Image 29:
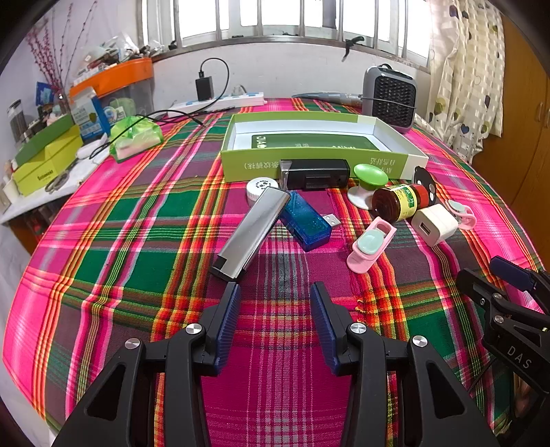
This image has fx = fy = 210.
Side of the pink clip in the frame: right.
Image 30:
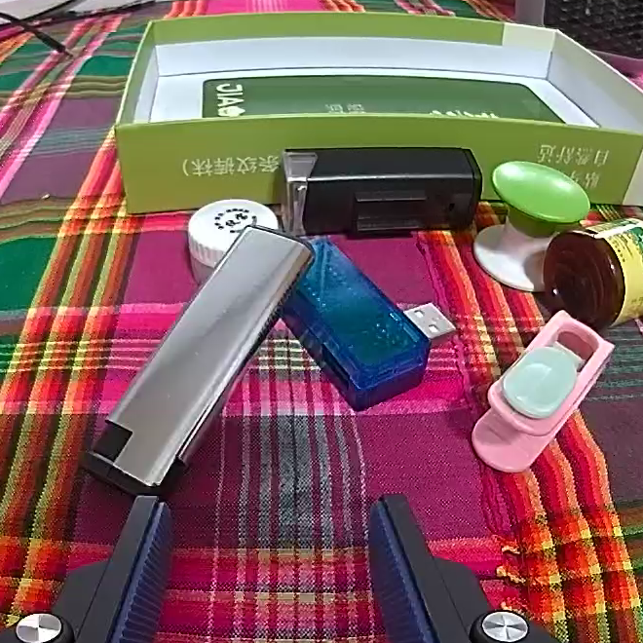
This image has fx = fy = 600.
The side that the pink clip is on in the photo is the right.
